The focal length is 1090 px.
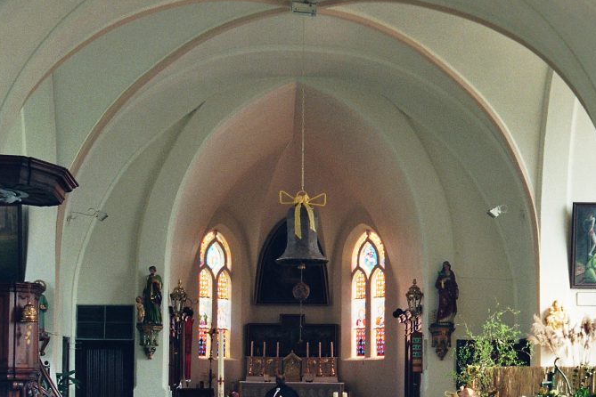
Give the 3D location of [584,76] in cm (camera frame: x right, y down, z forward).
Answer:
(389, -166, 1493)

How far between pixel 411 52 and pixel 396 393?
10.3m

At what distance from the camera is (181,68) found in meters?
21.0

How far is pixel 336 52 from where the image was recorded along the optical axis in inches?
875

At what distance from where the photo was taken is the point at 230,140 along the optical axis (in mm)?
25338

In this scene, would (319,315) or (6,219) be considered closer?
(6,219)

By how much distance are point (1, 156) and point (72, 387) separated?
9705mm

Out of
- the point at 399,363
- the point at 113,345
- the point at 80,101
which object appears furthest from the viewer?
the point at 399,363

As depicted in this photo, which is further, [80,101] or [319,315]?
[319,315]

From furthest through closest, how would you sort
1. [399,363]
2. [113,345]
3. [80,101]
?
[399,363], [113,345], [80,101]

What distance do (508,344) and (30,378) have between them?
35.8 ft

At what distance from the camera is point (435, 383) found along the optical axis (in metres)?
23.9

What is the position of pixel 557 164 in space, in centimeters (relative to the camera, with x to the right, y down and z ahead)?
(498, -65, 2101)

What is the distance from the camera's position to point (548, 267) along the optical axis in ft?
70.3

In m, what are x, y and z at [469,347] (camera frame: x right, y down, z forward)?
(3.62, 3.14, 22.79)

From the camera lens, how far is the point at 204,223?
27921 mm

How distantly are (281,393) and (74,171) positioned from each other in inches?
291

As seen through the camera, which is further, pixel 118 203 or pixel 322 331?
pixel 322 331

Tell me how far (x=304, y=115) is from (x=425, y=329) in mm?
5845

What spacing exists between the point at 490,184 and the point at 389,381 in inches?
266

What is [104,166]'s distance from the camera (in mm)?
22763

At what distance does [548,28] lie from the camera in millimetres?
15124

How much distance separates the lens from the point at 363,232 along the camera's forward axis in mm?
29835
